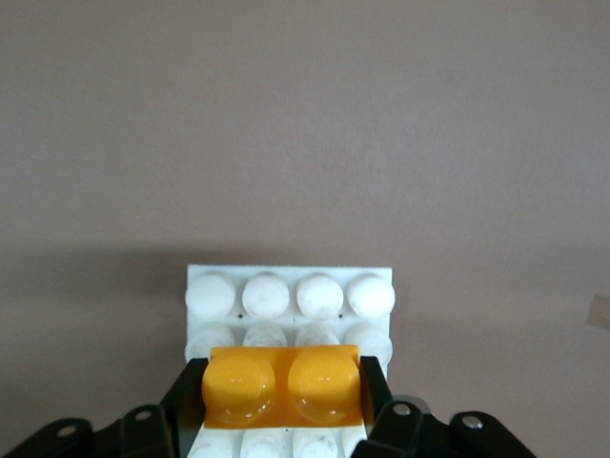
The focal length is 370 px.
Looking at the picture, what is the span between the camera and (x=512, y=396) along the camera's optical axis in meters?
0.249

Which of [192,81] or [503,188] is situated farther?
[503,188]

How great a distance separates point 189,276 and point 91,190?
0.077 metres

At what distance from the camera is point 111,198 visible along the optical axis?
0.219 m

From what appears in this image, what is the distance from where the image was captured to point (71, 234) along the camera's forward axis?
21.8cm

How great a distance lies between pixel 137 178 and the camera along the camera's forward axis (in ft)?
0.719

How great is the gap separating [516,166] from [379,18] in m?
0.128

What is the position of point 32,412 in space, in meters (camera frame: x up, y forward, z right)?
(-0.108, 0.222, -0.166)

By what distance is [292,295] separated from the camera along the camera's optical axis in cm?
22.1

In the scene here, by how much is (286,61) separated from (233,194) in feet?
0.283

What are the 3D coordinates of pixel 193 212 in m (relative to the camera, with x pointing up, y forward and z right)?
(0.013, 0.223, -0.070)

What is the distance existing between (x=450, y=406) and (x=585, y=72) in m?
0.237

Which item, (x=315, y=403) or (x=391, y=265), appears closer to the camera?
(x=315, y=403)

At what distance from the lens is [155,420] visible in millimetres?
109

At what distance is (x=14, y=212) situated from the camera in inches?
8.43

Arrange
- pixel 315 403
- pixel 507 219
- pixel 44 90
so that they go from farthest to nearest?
1. pixel 507 219
2. pixel 44 90
3. pixel 315 403

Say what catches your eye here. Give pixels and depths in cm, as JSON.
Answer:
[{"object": "yellow block", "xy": [284, 385], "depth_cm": 14.2}]

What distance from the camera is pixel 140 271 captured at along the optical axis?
223 mm
